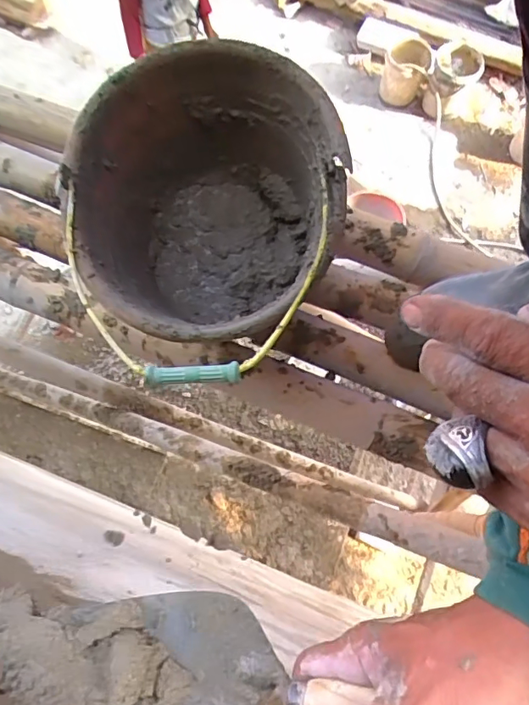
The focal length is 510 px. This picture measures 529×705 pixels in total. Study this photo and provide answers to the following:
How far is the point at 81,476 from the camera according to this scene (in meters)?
2.641

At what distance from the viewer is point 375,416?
0.608 metres

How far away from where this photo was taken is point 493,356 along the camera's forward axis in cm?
21.0

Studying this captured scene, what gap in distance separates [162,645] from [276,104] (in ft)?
1.647

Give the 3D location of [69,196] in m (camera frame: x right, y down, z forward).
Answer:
(-0.176, -0.141, 0.456)

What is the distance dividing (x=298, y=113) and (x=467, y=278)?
281mm

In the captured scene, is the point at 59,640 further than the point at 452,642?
Yes

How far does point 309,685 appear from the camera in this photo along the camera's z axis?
0.284m

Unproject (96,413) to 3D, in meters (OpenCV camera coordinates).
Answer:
(-0.465, 0.170, 1.397)

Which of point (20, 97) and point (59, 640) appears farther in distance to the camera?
point (20, 97)

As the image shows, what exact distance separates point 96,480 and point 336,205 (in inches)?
98.14

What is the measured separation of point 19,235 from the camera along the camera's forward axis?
69.3cm

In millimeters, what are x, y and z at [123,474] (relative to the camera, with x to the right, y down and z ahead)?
(-732, 635, 2622)

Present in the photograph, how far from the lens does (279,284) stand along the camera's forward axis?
63.7 centimetres

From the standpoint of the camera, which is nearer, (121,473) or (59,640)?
(59,640)

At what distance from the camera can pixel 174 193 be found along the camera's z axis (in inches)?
24.64

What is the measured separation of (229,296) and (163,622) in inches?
15.14

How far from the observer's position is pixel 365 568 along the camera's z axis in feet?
8.883

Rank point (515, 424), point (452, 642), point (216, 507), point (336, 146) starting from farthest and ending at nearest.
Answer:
point (216, 507) > point (336, 146) > point (452, 642) > point (515, 424)

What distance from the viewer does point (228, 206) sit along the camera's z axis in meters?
0.647

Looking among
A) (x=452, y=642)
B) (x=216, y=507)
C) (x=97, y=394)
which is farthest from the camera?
(x=216, y=507)

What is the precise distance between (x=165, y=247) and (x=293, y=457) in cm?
116.8
